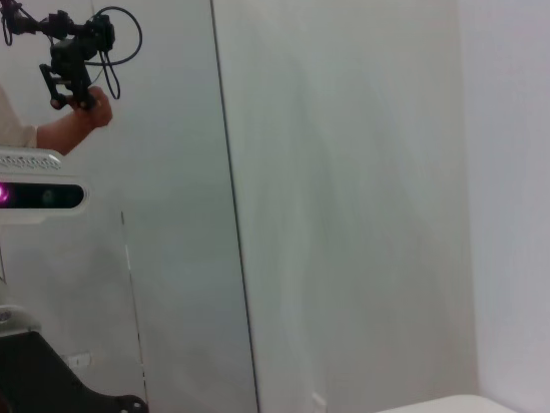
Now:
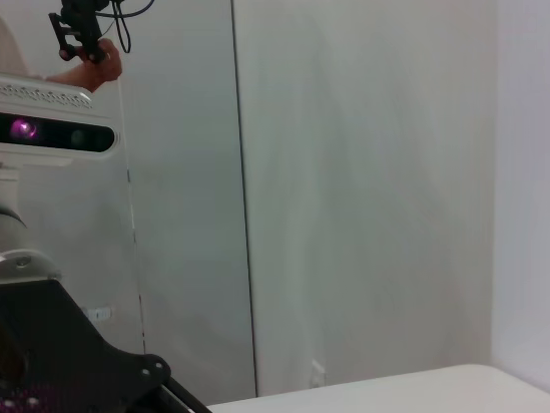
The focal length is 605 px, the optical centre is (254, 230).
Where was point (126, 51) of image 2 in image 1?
[116, 97]
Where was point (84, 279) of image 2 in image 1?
[82, 320]
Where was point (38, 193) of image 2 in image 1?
[34, 238]
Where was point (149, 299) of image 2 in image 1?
[148, 337]
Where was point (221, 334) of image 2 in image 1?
[221, 369]
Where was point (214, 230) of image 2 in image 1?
[209, 265]
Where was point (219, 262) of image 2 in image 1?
[216, 297]
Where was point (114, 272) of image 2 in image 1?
[112, 312]
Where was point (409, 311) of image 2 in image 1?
[401, 338]
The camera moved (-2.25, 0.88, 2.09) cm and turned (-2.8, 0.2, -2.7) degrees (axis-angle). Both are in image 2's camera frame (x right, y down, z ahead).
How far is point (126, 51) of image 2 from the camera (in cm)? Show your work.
In image 1: (116, 97)
Lens distortion: small
Corrected for the turn = (116, 97) rotated by (2.8, -0.2, 2.7) degrees = (119, 59)
Disparity in y = 59 - 51 = 8 px, too small to triangulate
Estimated depth ~ 143.0 cm
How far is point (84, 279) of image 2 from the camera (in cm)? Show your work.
In image 1: (82, 320)
Lens distortion: small
Corrected for the turn = (82, 320) rotated by (2.8, -0.2, 2.7) degrees = (77, 282)
Disparity in x = 77 - 84 = -7 px, too small to triangulate
Estimated depth ~ 149.3 cm
